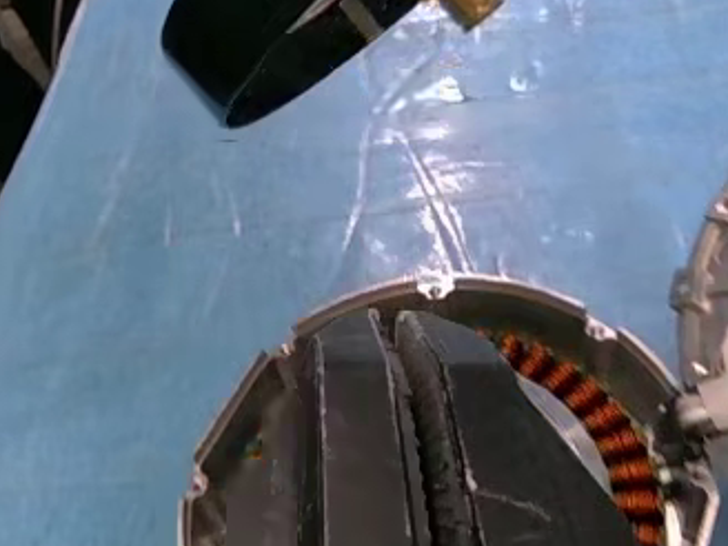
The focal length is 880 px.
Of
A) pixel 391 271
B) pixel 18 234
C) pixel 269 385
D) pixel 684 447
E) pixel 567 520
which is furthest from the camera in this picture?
pixel 18 234

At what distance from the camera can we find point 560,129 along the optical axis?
266 millimetres

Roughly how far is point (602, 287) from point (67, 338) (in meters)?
0.15

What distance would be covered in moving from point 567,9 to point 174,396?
7.46 inches

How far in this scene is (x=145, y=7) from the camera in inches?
14.45

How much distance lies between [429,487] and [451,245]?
17.5 centimetres

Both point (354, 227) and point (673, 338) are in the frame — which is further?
point (354, 227)

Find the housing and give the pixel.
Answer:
[231,489]

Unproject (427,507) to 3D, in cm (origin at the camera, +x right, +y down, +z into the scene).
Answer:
(0.5, 1.8, 6.8)

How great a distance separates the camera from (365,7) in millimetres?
164

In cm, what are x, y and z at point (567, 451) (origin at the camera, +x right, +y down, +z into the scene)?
(1.7, 1.5, 7.5)

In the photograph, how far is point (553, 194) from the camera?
0.25m

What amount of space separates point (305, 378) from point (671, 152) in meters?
0.20

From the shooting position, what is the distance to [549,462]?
0.07 m

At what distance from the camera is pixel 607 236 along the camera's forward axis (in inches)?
9.20

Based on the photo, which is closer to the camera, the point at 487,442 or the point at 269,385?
the point at 487,442

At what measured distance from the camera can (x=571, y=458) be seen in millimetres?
74

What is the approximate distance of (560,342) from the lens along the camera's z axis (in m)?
0.18
